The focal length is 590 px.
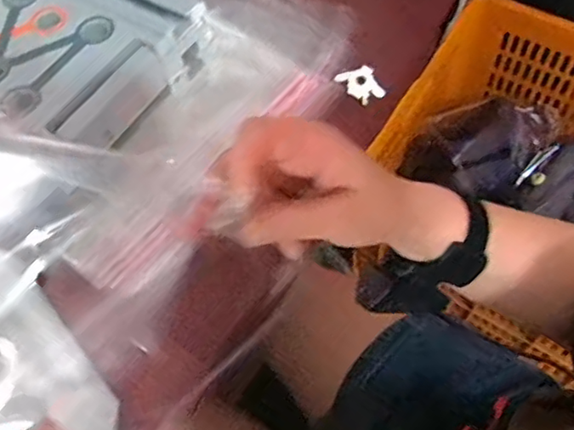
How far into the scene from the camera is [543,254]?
16.57 inches

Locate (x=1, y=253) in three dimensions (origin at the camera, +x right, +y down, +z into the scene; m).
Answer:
(-0.269, 0.036, 0.565)

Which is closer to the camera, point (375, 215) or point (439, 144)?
point (375, 215)

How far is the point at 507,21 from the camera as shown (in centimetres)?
111.9

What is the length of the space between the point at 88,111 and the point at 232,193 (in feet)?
1.132

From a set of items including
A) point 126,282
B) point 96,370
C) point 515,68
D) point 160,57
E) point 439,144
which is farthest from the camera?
point 515,68

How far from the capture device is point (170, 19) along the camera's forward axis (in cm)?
62.0

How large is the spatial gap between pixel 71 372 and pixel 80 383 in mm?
13

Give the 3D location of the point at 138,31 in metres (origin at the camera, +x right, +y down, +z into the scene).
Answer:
(-0.153, -0.190, 0.615)

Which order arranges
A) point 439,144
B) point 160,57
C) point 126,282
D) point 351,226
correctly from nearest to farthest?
point 351,226
point 126,282
point 160,57
point 439,144

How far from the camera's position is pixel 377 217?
1.116ft

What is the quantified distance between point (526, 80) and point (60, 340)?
1073 millimetres

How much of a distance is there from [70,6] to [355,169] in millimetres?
462

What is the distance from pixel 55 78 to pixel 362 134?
0.319m

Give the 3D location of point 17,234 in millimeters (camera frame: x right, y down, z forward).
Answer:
(-256, 19, 570)

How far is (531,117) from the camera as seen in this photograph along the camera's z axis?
1200 mm

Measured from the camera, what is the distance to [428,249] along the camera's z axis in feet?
1.232

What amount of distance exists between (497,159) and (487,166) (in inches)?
4.00

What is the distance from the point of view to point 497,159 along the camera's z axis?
1.167m

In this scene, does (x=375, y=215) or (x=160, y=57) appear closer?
(x=375, y=215)

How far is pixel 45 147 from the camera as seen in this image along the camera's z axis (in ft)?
1.863

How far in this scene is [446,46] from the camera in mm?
1224

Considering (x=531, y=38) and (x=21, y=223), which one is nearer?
(x=21, y=223)
